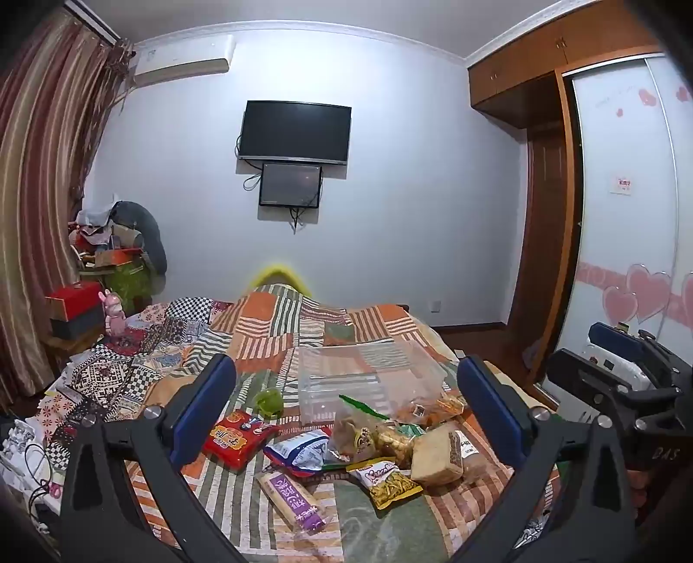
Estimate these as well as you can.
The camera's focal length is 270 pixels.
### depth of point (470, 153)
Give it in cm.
187.1 cm, roughly.

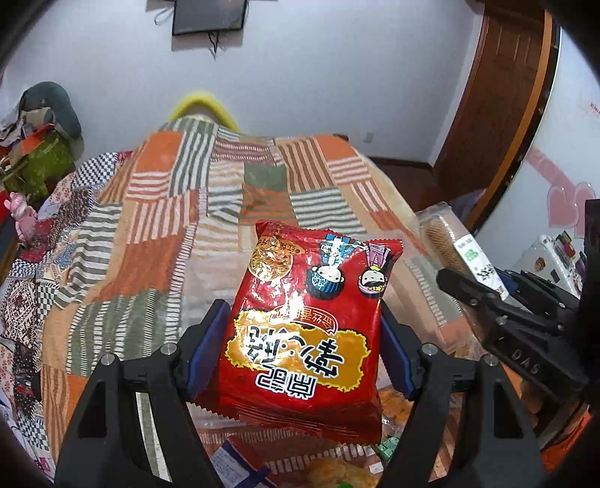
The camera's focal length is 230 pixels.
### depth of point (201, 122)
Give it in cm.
63.3 cm, roughly.

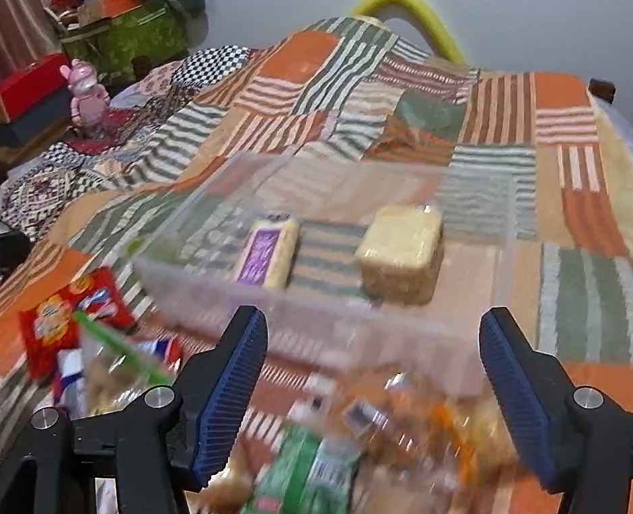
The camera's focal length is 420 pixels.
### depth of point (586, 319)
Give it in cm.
25.5 cm, roughly.

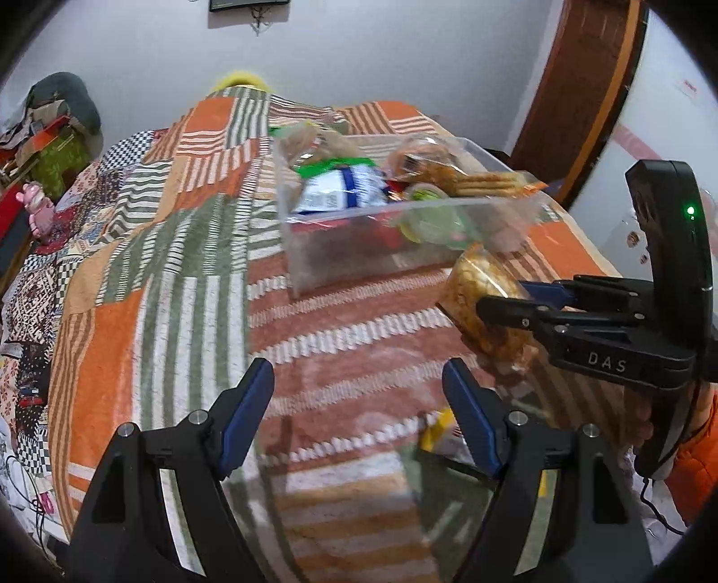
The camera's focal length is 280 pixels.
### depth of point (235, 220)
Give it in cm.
28.6 cm, roughly.

